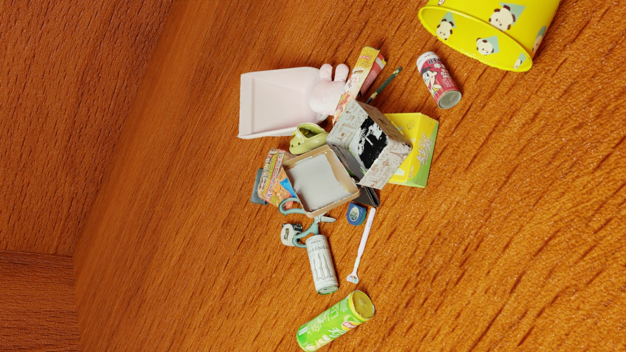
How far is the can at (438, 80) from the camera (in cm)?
99.2
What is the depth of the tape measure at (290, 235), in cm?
130.2
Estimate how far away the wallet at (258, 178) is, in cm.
148.9
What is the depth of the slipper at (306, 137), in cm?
123.3
